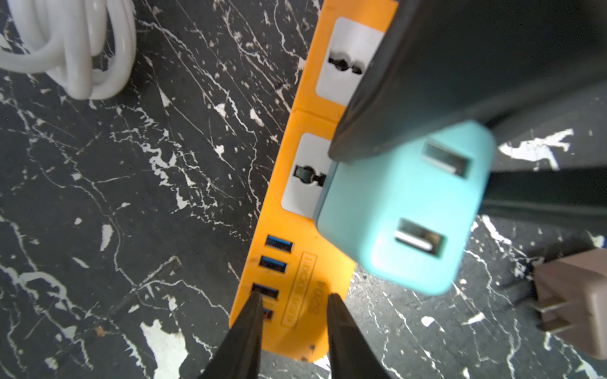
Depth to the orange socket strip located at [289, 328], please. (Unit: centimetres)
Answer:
approximately 9.2 cm
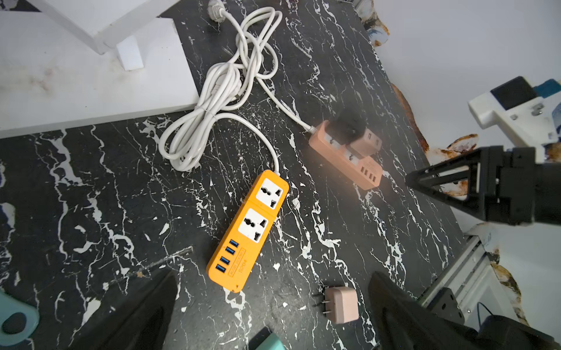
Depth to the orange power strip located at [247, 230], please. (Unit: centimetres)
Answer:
approximately 26.3 cm
